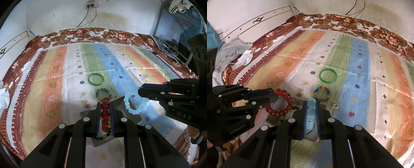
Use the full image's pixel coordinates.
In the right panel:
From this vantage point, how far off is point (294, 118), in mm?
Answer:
82
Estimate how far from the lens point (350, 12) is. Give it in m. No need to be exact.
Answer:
0.70
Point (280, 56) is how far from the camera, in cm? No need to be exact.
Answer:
47
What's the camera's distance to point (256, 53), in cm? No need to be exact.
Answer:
52
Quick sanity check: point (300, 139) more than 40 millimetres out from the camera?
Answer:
Yes.
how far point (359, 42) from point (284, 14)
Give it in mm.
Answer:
1029
